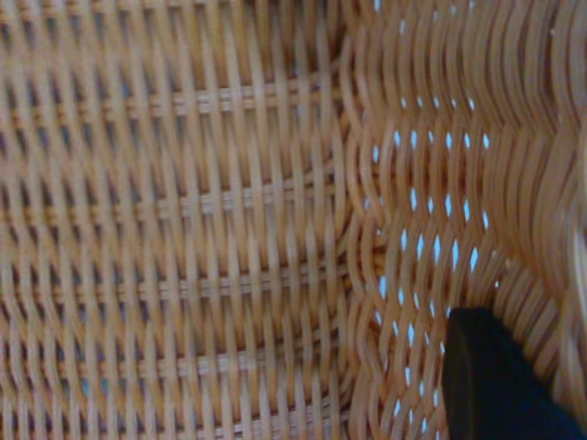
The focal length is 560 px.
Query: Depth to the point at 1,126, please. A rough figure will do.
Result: Its depth is about 6 inches.
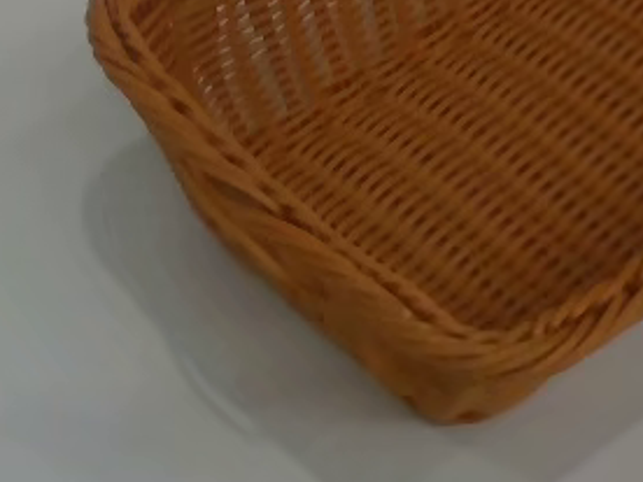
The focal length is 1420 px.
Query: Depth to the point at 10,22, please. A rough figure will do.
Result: Its depth is about 23 inches.
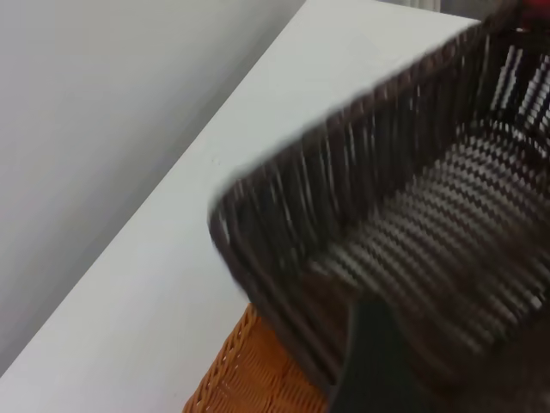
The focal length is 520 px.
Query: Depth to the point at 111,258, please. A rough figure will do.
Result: Its depth is about 27 inches.
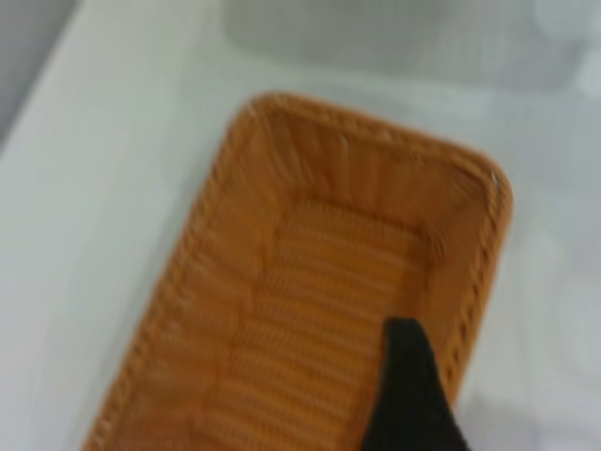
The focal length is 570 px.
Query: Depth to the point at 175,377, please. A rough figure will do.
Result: Its depth is about 16 inches.
